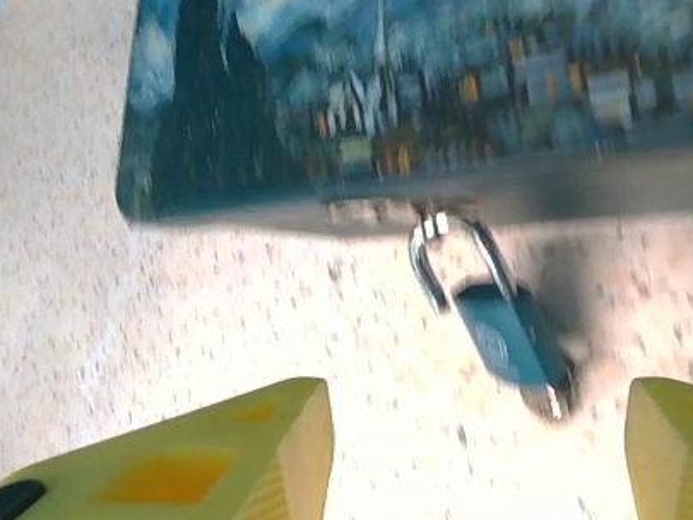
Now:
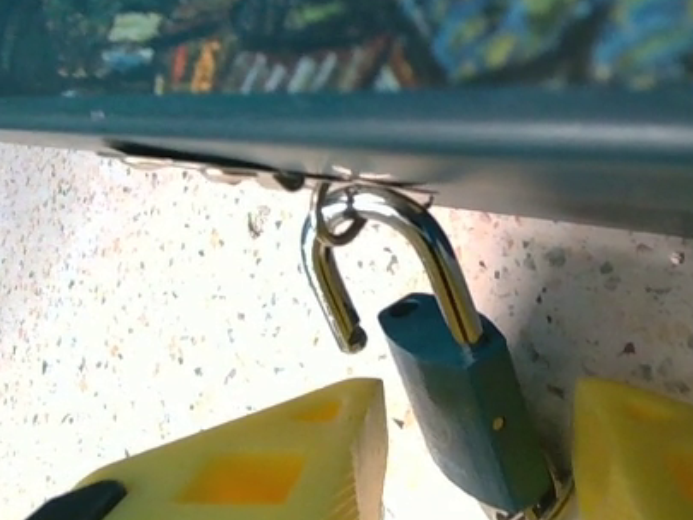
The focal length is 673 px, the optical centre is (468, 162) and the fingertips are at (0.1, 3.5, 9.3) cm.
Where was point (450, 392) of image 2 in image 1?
[502, 324]
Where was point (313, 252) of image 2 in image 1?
[417, 255]
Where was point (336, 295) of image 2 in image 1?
[431, 279]
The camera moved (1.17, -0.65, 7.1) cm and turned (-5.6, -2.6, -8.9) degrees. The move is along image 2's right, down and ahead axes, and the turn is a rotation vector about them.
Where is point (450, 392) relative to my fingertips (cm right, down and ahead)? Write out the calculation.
In image 1: (502, 324)
Lens distortion: small
Without the rotation = (502, 324) rotated by (5.6, 2.6, 8.9) degrees = (512, 262)
Parallax in y = 262 - 392 = -130 px
Pixels from centre = 262 - 162 = 100 px
Depth = (focal length * move down - pixels from centre * move ahead) / parallax = (673 * (-0.65) - 100 * 7.1) / (-130) = (-437.45 - 710) / (-130) = -1147.45 / (-130) = 8.8 cm
Right of the camera = (x - centre x) * depth / focal length = (450 - 468) * 8.8 / 673 = -0.2 cm
Down from the camera = (y - centre y) * depth / focal length = (392 - 162) * 8.8 / 673 = 3.0 cm
Offset = (right, down, depth) - fingertips = (-0.2, 3.0, 8.8) - (0.1, 3.5, 9.3) = (-0.3, -0.5, -0.5) cm
Between the fingers? yes
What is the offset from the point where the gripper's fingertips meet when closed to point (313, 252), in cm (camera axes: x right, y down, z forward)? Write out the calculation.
In image 1: (417, 255)
Lens distortion: small
Without the rotation = (417, 255) rotated by (5.6, 2.6, 8.9) degrees = (439, 182)
Parallax in x = 439 - 313 = 126 px
Pixels from centre = 439 - 468 = -29 px
Depth = (focal length * move right - pixels from centre * move ahead) / parallax = (673 * 1.17 - (-29) * 7.1) / 126 = (787.41 - (-205.9)) / 126 = 993.31 / 126 = 7.9 cm
Right of the camera = (x - centre x) * depth / focal length = (313 - 468) * 7.9 / 673 = -1.8 cm
Down from the camera = (y - centre y) * depth / focal length = (252 - 162) * 7.9 / 673 = 1.1 cm
Offset = (right, down, depth) - fingertips = (-1.8, 1.1, 7.9) - (0.1, 3.5, 9.3) = (-1.9, -2.4, -1.4) cm
Between the fingers? no
